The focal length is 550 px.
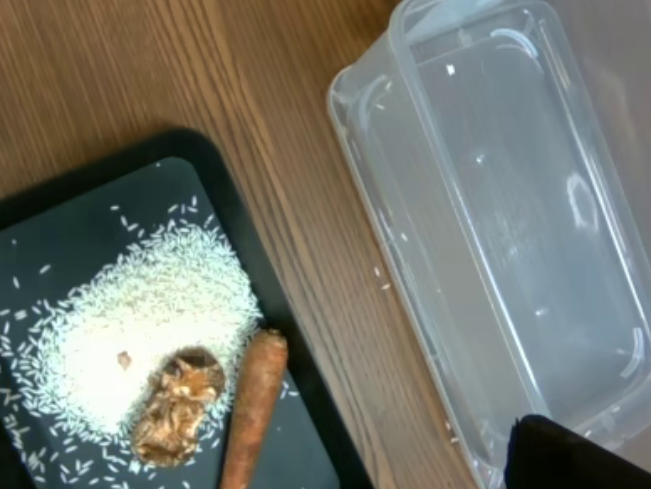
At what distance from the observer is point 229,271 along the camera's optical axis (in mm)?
338

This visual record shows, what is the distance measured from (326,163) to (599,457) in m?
0.30

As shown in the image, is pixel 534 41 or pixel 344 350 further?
pixel 534 41

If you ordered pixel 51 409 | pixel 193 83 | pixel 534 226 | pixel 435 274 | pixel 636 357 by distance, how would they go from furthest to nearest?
pixel 636 357, pixel 534 226, pixel 435 274, pixel 193 83, pixel 51 409

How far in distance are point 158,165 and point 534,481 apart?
0.28 m

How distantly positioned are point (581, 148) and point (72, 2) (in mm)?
366

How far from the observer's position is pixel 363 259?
0.37m

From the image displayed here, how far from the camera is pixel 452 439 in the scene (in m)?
0.39

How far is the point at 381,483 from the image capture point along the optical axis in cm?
37.4

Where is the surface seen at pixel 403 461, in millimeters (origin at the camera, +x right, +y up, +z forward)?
(51, -147, 380)

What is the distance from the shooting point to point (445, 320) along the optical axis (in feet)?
1.22

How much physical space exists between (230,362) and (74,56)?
209 mm

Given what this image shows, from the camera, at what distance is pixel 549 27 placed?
41.4cm

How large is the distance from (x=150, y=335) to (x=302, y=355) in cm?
9.8

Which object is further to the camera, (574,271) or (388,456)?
(574,271)

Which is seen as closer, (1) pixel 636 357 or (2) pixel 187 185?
(2) pixel 187 185

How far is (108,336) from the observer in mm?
311

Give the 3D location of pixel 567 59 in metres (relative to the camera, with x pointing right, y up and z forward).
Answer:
(0.172, 0.133, 0.417)

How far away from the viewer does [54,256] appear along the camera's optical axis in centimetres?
30.1

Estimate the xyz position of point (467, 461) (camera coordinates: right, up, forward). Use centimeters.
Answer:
(9.7, -15.2, 39.7)

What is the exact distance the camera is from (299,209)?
357 mm

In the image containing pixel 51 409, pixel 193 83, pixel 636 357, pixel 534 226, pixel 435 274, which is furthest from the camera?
pixel 636 357

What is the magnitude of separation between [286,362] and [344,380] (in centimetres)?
4.4
